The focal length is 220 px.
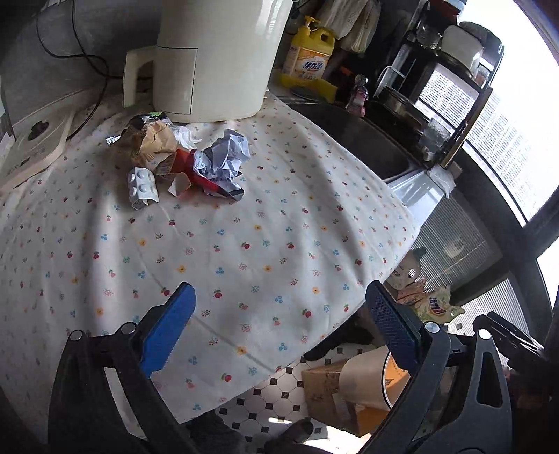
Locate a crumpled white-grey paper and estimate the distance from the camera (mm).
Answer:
(224,159), 211 mm

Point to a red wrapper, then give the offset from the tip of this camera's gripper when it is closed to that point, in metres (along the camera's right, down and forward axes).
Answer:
[195, 174], offset (-0.084, -0.084, 0.069)

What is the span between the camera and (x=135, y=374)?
4.1 centimetres

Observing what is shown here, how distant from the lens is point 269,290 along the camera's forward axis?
0.18m

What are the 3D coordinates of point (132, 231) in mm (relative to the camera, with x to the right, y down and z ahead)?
(-147, 7, 180)

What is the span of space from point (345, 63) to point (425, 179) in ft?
1.63

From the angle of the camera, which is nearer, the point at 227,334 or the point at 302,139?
the point at 227,334

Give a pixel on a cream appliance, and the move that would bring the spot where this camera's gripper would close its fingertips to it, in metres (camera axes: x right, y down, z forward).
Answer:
(213, 59), offset (-0.092, -0.267, 0.098)

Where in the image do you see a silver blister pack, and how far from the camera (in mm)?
(142, 183), 189 mm

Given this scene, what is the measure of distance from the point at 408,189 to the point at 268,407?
3.555 ft

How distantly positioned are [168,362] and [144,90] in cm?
47.7

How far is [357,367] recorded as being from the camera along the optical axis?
50.2 cm

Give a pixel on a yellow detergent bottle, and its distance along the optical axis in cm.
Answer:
(308, 59), 48.9 cm

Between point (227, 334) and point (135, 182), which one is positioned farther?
point (135, 182)

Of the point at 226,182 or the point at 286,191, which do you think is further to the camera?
the point at 286,191

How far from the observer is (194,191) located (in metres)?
0.23

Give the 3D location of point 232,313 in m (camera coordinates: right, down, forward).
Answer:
(-0.039, 0.074, 0.163)

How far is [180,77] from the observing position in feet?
0.77

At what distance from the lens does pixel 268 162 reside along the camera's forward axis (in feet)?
0.99

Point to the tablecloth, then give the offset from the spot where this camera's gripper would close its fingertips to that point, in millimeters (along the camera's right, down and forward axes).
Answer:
(265, 245), offset (-13, -13, 85)

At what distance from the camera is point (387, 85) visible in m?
0.60

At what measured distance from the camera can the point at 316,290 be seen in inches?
7.72
